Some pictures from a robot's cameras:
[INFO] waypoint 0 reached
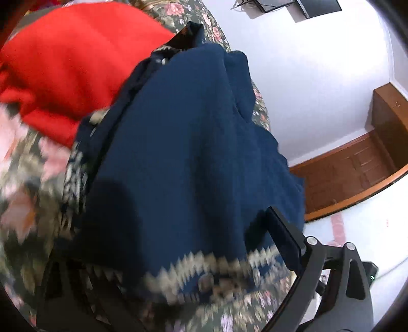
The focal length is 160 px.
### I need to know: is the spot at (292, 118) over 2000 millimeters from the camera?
Nope

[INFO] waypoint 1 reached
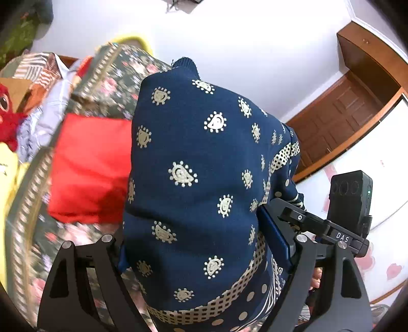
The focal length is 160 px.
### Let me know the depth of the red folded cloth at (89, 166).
229 millimeters

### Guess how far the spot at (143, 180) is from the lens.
74 millimeters

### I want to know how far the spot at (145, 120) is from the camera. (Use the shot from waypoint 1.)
73 millimeters

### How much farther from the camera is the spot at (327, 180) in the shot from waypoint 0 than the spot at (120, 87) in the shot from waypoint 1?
1189 millimeters

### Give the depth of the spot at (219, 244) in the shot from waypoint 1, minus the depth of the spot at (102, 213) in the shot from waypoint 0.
21 millimeters

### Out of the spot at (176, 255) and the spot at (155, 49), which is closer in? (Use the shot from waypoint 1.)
The spot at (176, 255)

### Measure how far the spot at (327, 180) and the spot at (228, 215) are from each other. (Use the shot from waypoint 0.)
2149 millimeters

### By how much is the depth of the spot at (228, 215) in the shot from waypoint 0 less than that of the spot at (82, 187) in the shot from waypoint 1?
124 millimeters

